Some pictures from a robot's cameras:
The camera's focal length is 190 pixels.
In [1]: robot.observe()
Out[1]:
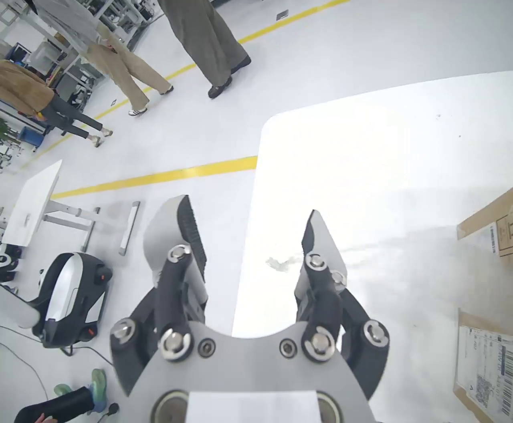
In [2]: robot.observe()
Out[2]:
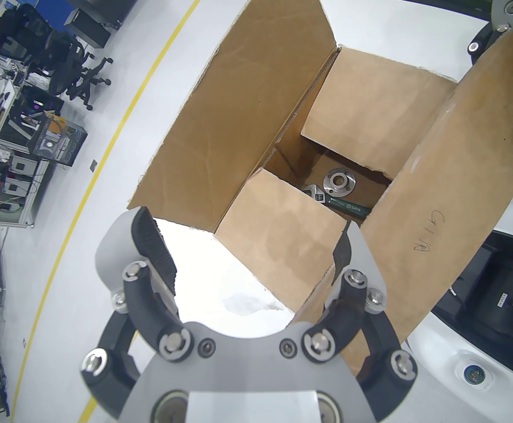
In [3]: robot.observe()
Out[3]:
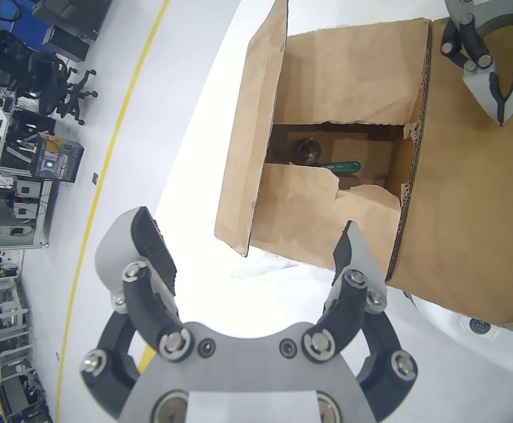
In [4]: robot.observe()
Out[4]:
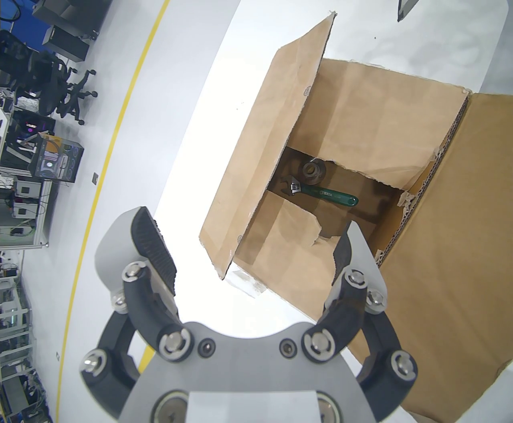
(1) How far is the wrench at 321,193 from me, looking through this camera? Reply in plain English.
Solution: Depth: 37.2 cm.
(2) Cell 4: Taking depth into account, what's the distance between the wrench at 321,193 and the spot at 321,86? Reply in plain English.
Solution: The distance is about 18.4 cm.
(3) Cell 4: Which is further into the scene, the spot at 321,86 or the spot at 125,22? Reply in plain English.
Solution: The farther one is the spot at 125,22.
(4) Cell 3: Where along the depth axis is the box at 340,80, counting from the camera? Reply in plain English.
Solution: It's about 23.5 cm away.
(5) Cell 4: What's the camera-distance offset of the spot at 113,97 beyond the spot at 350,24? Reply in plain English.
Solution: It's 155.9 cm deeper.
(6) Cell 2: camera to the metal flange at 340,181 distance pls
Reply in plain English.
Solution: Its depth is about 34.7 cm.
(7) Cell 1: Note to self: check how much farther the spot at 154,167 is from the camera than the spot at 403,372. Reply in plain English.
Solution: Just about 145.8 cm.
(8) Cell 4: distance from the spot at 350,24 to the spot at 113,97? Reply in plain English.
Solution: The distance is about 241.0 cm.
